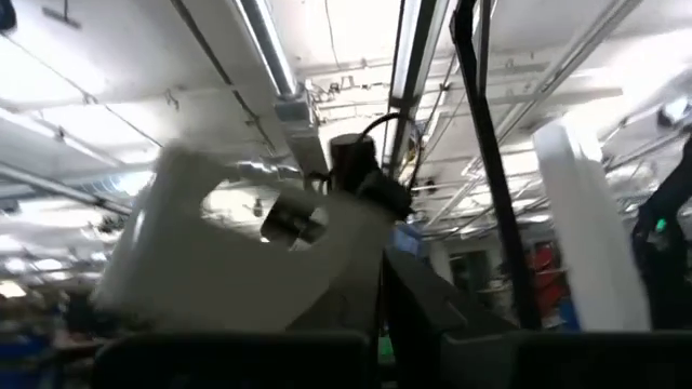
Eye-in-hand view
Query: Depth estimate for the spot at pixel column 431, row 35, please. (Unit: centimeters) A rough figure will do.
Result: 111cm
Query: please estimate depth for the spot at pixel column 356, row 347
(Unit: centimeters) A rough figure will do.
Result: 3cm
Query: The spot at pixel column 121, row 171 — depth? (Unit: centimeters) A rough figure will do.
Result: 282cm
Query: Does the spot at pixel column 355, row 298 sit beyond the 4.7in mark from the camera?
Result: No
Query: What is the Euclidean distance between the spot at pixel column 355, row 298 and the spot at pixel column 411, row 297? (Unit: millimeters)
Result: 12mm
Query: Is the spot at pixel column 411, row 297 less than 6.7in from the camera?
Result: Yes
